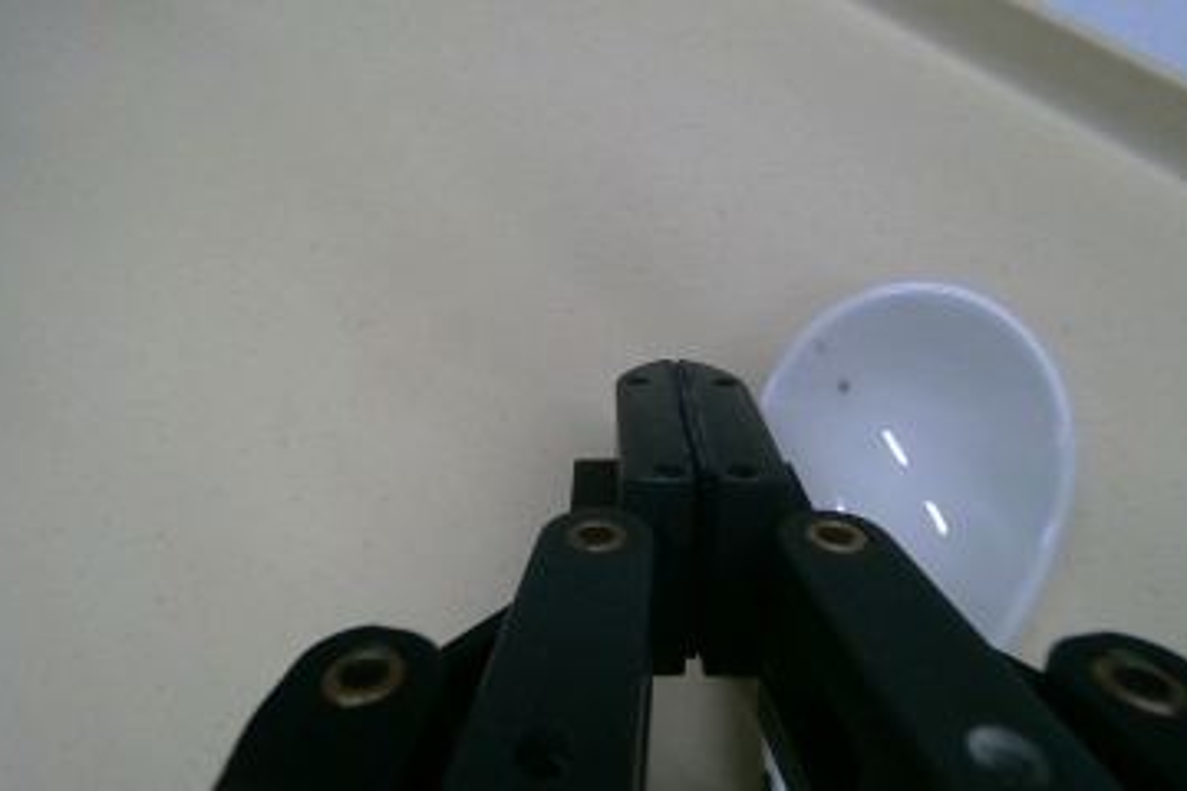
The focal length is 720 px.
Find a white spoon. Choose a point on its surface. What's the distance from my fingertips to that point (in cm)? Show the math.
Where the fingertips would meet: pixel (668, 437), depth ≈ 11.2 cm
White spoon: pixel (941, 446), depth ≈ 11.8 cm
Ahead = object depth - fingertip depth = 11.8 - 11.2 = 0.6 cm
Right of the fingertips ≈ 4.6 cm
Down from the fingertips ≈ 0.2 cm
Straight-line distance = √(ahead² + right² + down²) = √(0.6² + 4.6² + 0.2²) = 4.6 cm
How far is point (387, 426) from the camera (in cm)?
12.5
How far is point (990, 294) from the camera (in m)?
0.129
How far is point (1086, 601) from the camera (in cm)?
10.7
